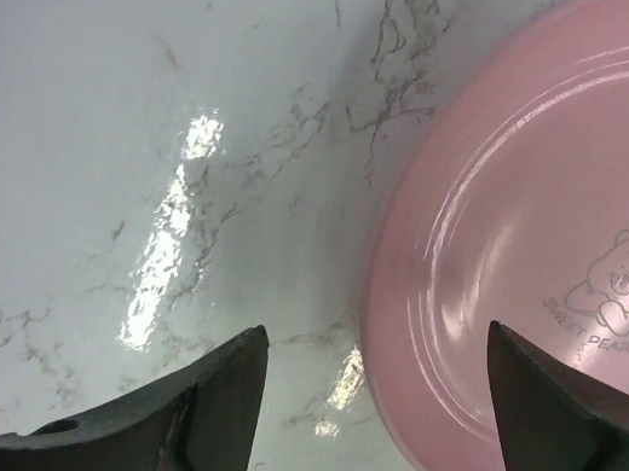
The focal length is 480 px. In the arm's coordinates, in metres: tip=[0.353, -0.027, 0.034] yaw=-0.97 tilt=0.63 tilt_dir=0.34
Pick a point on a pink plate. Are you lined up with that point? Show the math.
Pink plate: at (576, 205)
Spot straight below the gripper: (363, 313)
Gap right in the image: about 0.079 m
Gap up in the image: about 0.037 m
Image right, in the arm's axes = (cos(yaw), sin(yaw)) = (cos(-0.97), sin(-0.97)) = (0.565, -0.825)
Image up, in the arm's axes = (-sin(yaw), cos(yaw)) = (0.825, 0.565)
Move = gap right * image right + gap up * image up = 0.079 * (0.565, -0.825) + 0.037 * (0.825, 0.565) = (0.075, -0.044) m
Goal = tip + move = (0.353, -0.027) + (0.075, -0.044) = (0.428, -0.071) m
Distance to move = sqrt(0.075^2 + (-0.044)^2) = 0.087 m
Lined up (within 0.02 m)? 0.087 >= 0.02, so no
